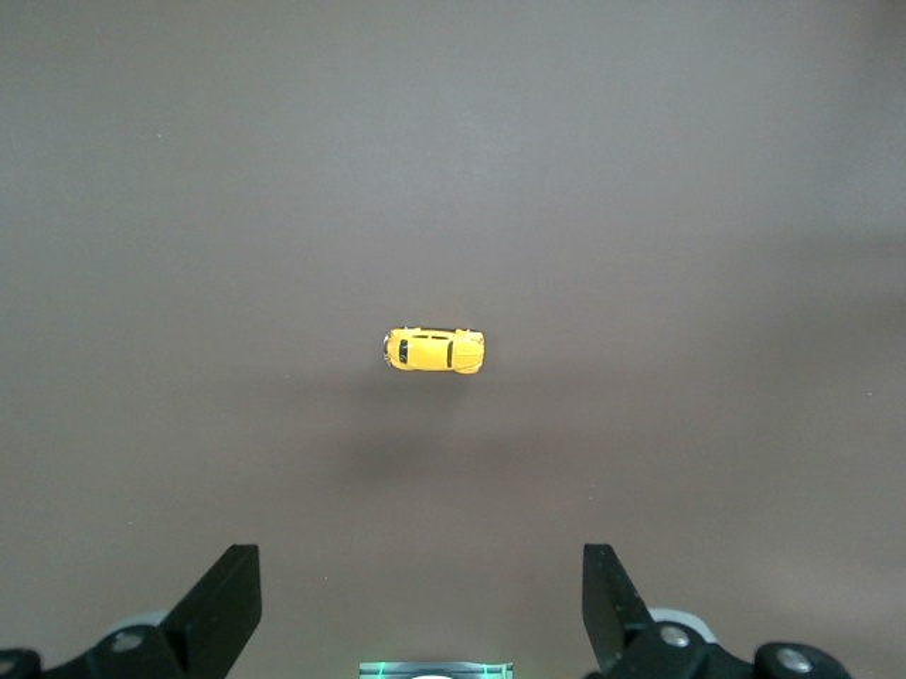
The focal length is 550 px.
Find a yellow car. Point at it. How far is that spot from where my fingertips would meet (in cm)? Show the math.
Where the fingertips would meet: pixel (422, 552), depth ≈ 16.4 cm
Yellow car: pixel (411, 347), depth ≈ 58.5 cm
Ahead = object depth − fingertip depth = 58.5 − 16.4 = 42.1 cm
Right of the fingertips ≈ -3.9 cm
Down from the fingertips ≈ -6.1 cm
Straight-line distance = √(ahead² + right² + down²) = √(42.1² + (-3.9)² + (-6.1)²) = 42.7 cm
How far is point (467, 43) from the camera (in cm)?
55.6
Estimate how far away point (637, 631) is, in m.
0.11
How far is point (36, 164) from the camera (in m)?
0.57
